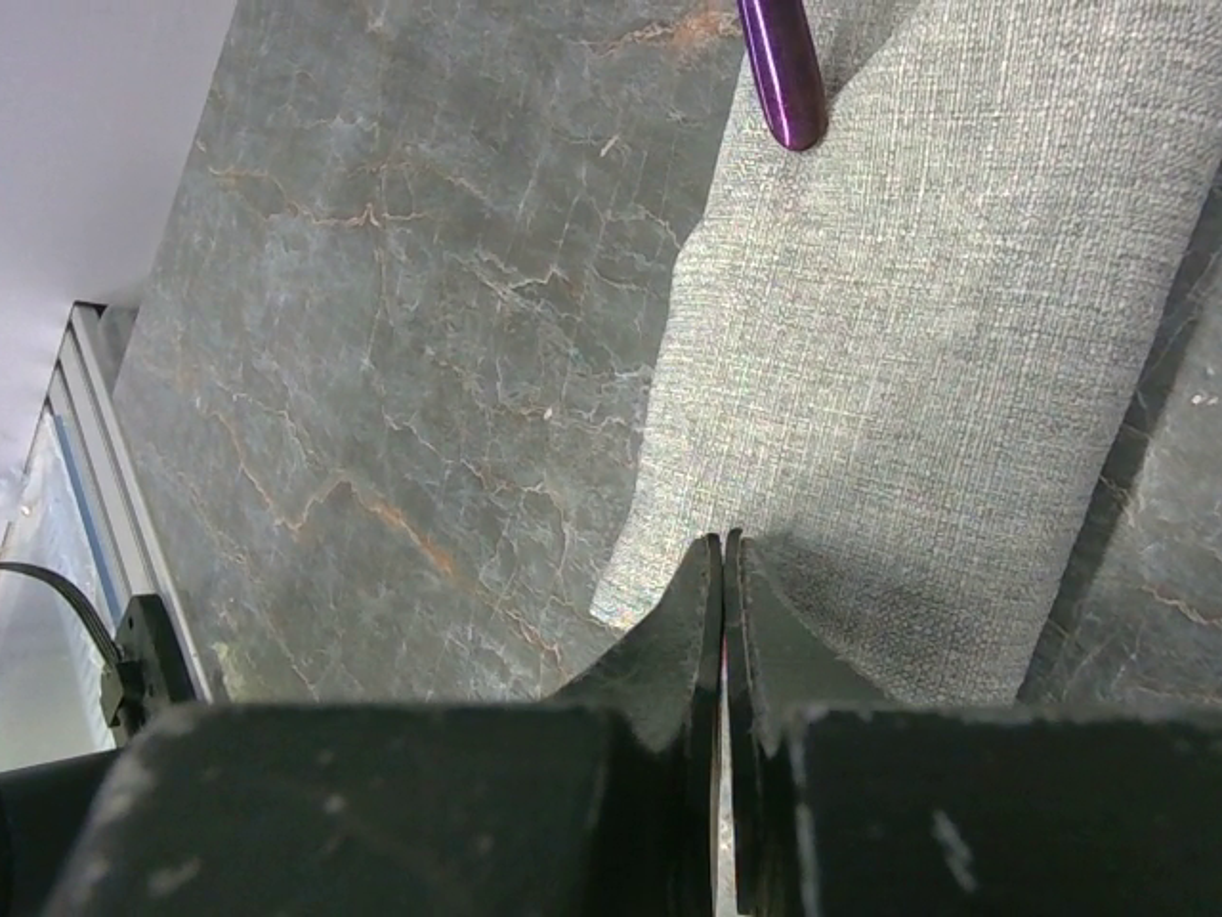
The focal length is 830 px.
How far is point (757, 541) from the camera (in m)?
0.15
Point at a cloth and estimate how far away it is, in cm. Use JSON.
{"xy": [927, 266], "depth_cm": 13.5}
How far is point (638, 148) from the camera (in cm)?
20.8
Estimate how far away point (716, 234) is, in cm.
16.1
